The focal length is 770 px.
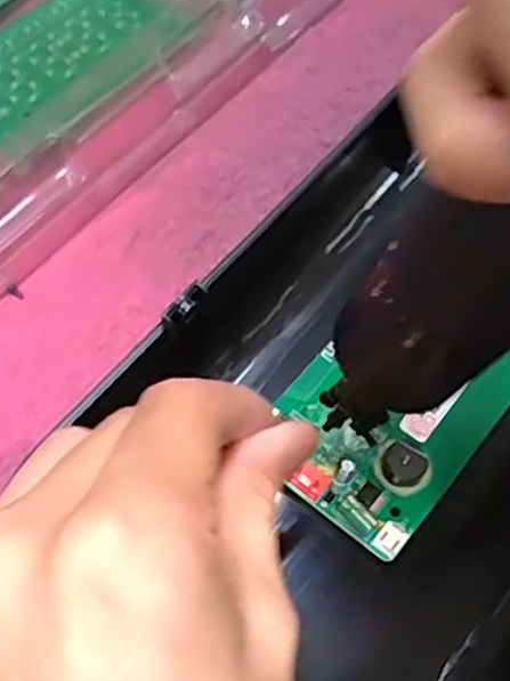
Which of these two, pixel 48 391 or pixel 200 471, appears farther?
pixel 48 391

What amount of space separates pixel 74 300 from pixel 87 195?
0.045m

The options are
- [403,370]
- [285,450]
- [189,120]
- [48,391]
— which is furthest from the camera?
[189,120]

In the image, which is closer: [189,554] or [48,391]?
[189,554]

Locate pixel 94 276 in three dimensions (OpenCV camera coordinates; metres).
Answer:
(-0.058, -0.022, 0.280)

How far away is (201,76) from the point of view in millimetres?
315

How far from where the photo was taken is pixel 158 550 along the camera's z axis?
120 millimetres

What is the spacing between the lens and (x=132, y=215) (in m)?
0.294

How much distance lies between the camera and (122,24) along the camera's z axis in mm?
328

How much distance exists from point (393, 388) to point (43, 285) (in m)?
0.131

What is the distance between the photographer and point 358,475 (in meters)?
0.241

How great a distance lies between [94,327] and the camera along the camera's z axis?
26.9cm

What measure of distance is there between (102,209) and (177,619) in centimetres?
20.4

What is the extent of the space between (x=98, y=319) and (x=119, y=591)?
16.6cm

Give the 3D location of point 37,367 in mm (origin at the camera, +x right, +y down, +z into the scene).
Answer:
(-75, 10, 260)

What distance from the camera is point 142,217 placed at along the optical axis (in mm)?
294

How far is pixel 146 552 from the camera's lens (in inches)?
4.66

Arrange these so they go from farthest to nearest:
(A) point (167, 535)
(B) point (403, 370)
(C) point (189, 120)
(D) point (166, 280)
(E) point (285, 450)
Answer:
(C) point (189, 120) > (D) point (166, 280) > (B) point (403, 370) > (E) point (285, 450) > (A) point (167, 535)

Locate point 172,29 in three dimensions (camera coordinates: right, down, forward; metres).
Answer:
(-0.033, -0.122, 0.320)

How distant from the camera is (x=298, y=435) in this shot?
0.615 feet

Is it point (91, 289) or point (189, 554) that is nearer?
point (189, 554)

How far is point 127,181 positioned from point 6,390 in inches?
3.79
